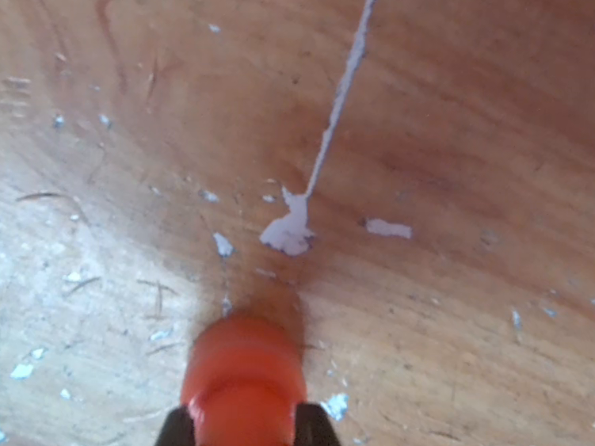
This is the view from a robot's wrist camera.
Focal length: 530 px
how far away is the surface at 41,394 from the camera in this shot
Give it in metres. 0.124 meters
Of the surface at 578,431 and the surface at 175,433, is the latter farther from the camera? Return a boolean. false
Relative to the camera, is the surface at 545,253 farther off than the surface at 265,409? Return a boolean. true
